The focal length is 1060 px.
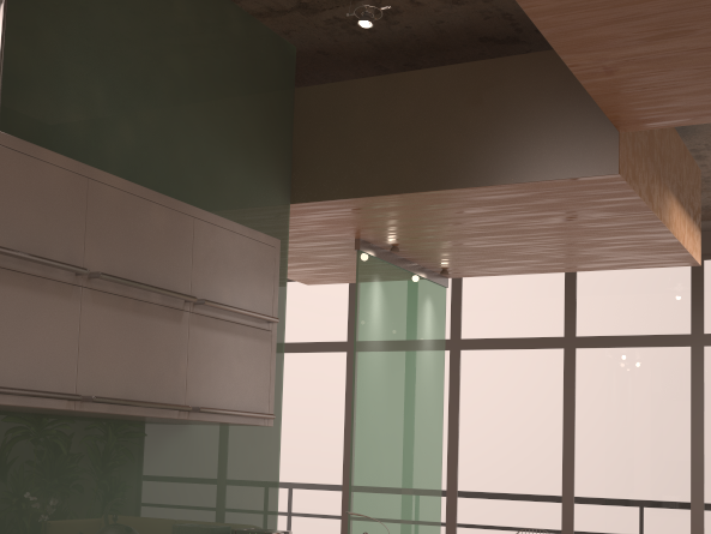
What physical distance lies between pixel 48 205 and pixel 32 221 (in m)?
0.08

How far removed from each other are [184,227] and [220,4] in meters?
1.41

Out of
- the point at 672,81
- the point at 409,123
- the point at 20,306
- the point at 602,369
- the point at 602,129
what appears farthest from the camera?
the point at 602,369

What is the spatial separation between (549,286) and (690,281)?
3.75 ft

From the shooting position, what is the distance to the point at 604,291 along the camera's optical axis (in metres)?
8.83

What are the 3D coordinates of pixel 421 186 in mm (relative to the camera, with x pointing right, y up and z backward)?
(296, 358, -4822)

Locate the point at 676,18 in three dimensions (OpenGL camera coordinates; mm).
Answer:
(983, 755, -3338)

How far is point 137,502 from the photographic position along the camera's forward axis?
3.93 meters

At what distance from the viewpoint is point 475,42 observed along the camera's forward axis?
16.8 feet

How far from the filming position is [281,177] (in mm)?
5052

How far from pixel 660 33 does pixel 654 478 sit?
5674mm

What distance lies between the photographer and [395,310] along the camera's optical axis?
6240 millimetres

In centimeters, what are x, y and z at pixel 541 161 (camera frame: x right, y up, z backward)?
(79, 45, -459)

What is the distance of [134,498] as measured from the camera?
392cm

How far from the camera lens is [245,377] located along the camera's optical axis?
396 centimetres

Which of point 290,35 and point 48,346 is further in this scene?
point 290,35

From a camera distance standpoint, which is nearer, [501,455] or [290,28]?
[290,28]

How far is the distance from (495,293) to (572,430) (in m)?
1.36

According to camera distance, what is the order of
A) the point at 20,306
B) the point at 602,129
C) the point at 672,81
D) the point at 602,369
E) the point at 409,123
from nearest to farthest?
the point at 20,306 < the point at 672,81 < the point at 602,129 < the point at 409,123 < the point at 602,369

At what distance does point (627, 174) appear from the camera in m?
4.57

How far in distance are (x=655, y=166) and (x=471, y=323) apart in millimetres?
4297

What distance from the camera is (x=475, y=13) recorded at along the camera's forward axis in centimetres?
481

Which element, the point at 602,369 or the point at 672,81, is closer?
the point at 672,81
